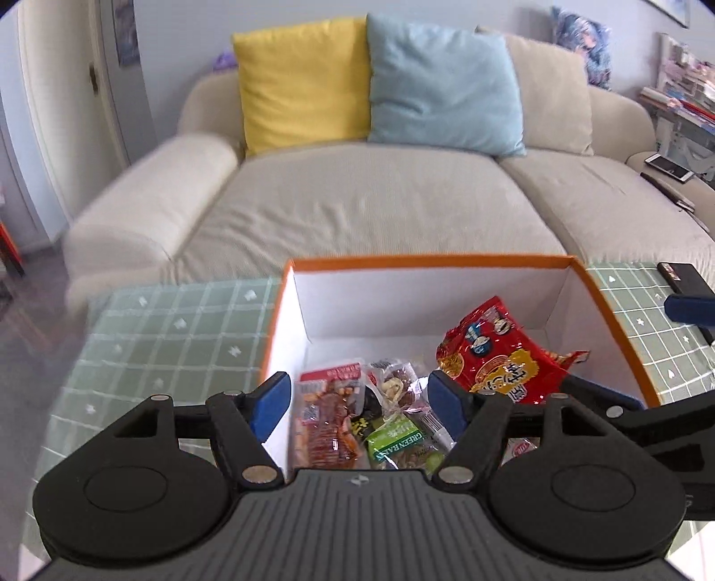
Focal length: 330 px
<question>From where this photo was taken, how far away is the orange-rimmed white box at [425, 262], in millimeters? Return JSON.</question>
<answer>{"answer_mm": 299}</answer>
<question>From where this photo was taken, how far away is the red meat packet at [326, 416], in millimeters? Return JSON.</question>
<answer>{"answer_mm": 261}</answer>
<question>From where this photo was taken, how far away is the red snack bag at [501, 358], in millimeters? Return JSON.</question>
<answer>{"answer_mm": 252}</answer>
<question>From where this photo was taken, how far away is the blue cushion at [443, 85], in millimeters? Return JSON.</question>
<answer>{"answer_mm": 731}</answer>
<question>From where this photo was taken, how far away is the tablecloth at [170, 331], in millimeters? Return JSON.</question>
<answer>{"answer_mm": 391}</answer>
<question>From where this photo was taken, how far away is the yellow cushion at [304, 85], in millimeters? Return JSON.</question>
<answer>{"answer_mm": 780}</answer>
